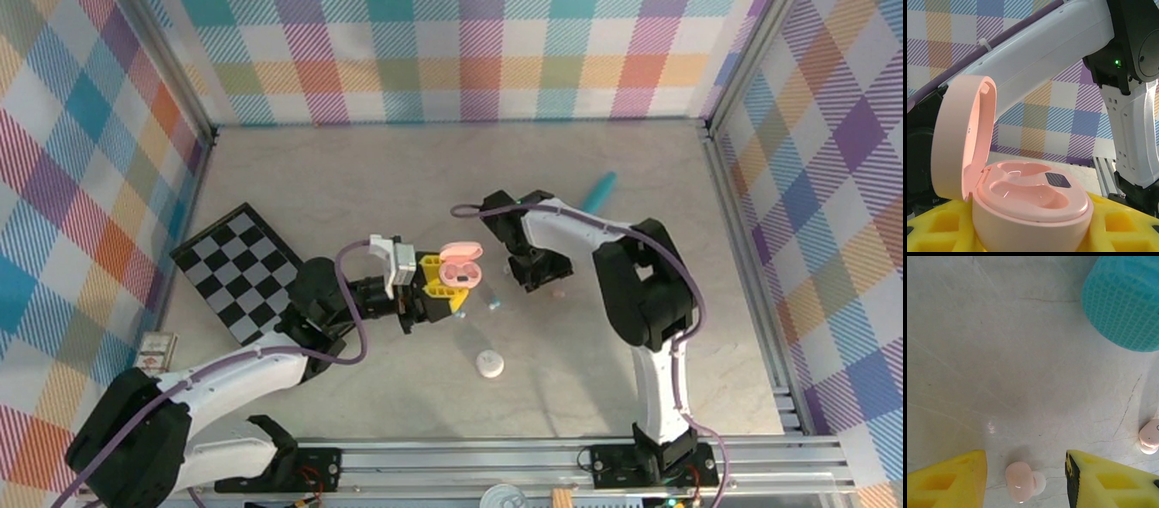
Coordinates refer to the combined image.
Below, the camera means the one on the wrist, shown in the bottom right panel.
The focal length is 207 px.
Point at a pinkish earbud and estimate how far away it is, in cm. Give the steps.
Location: (1023, 482)
Edge pixels: (1015, 462), (1033, 496)
Apparent size = √((1033 - 1015)² + (496 - 462)²) = 38 px
Actual size ≈ 2.1 cm
Depth = focal length × actual size / apparent size = 207 × 2.1 / 38 = 11.4 cm
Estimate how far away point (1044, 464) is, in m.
0.122
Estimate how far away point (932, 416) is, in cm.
8.5
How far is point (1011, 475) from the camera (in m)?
0.109
